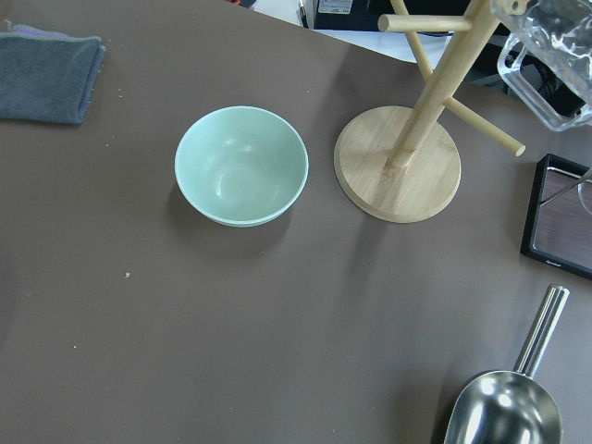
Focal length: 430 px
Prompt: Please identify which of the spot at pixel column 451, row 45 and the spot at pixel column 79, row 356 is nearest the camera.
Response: the spot at pixel column 451, row 45

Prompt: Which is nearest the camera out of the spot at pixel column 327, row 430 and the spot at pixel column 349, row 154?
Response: the spot at pixel column 327, row 430

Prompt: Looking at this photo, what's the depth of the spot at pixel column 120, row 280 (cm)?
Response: approx. 43.9 centimeters

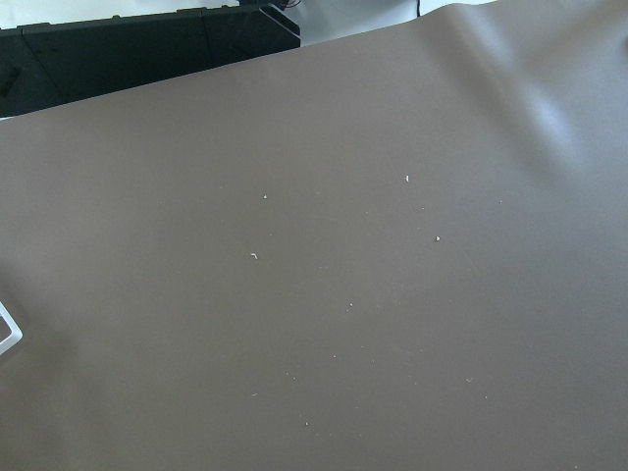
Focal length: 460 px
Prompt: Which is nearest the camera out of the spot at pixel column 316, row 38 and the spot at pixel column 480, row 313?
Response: the spot at pixel column 480, row 313

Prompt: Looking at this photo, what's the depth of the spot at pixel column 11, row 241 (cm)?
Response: approx. 42.6 centimeters

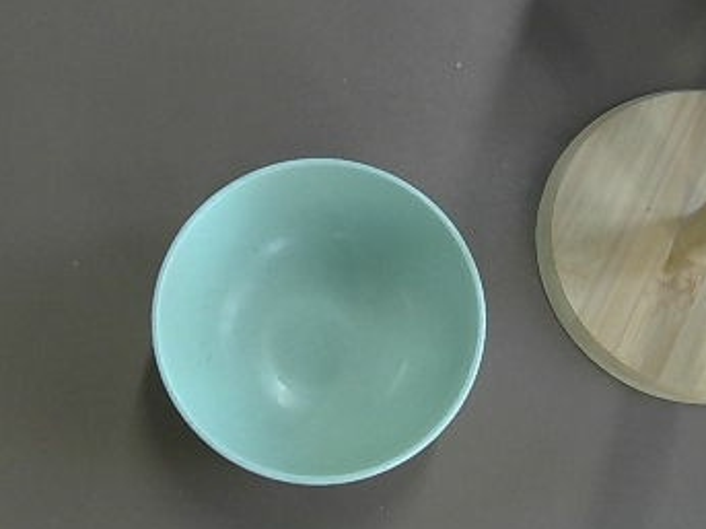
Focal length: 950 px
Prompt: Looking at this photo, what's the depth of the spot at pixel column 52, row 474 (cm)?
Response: approx. 42.2 centimeters

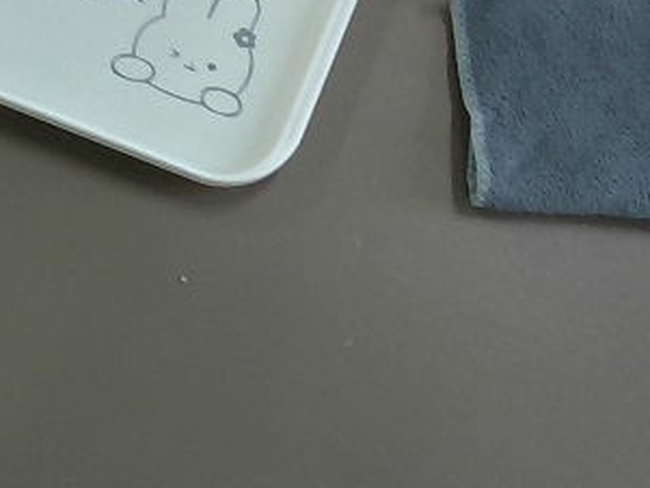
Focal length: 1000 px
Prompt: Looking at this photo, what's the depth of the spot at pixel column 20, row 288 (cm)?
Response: approx. 39.3 centimeters

